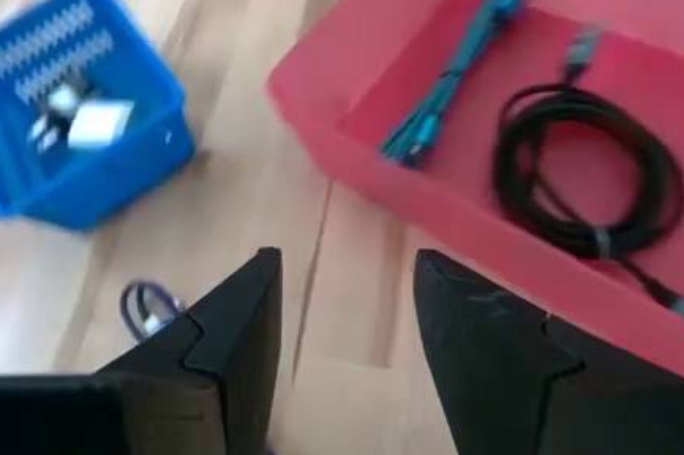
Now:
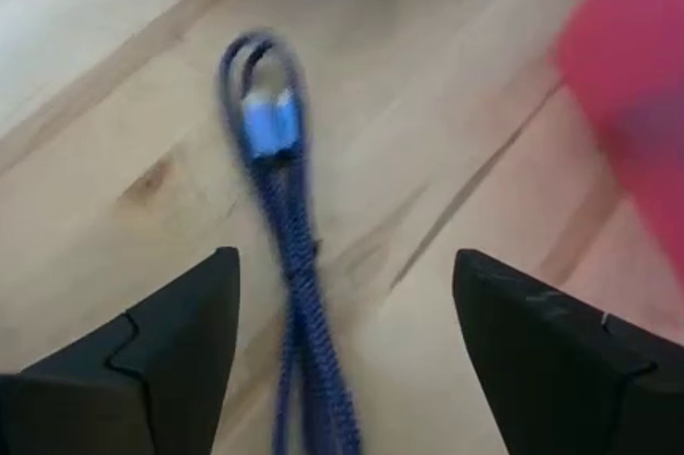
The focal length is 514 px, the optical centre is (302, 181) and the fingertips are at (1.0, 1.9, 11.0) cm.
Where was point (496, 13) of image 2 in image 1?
[271, 166]
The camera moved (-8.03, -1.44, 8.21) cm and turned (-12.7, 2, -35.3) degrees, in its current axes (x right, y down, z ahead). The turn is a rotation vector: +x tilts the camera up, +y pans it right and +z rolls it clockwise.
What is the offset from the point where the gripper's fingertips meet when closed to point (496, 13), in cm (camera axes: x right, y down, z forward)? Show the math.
In image 1: (271, 166)
Lens distortion: small
Corrected for the turn = (271, 166) rotated by (12.7, -2, 35.3) degrees = (303, 35)
Shift in x = 303 - 496 = -193 px
Pixels from centre = 303 - 302 = 1 px
Depth = (focal length * move right - pixels from centre * move ahead) / shift = (514 * (-8.03) - 1 * 8.21) / (-193) = (-4127.42 - 8.21) / (-193) = -4135.63 / (-193) = 21.4 cm
Right of the camera = (x - centre x) * depth / focal length = (496 - 302) * 21.4 / 514 = 8.1 cm
Down from the camera = (y - centre y) * depth / focal length = (13 - 181) * 21.4 / 514 = -7.0 cm
Offset = (right, down, depth) - fingertips = (8.1, -7.0, 21.4) - (1.0, 1.9, 11.0) = (7.1, -8.9, 10.4) cm
If I closed now, would that point be between the fingertips? no
